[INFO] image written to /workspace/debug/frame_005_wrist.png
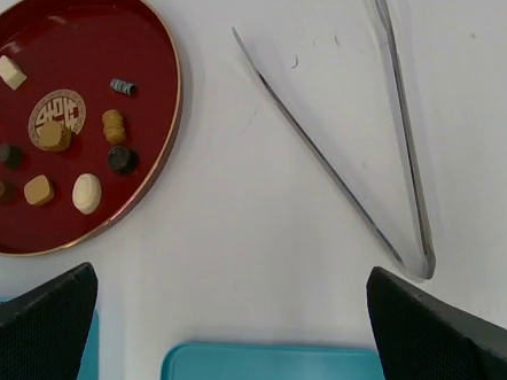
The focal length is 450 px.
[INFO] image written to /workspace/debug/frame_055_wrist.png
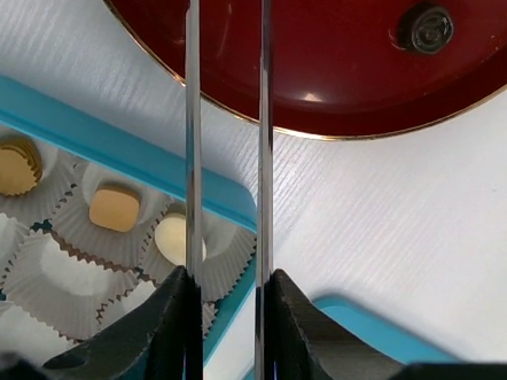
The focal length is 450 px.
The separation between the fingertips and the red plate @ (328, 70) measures 154 mm.
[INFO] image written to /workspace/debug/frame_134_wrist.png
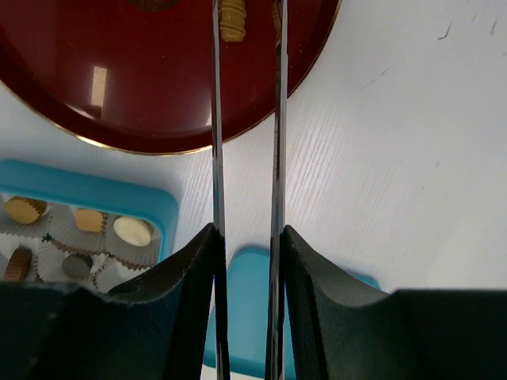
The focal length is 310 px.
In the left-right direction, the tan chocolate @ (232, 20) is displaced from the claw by 15 mm left.
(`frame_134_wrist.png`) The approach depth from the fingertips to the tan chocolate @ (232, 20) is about 174 mm.
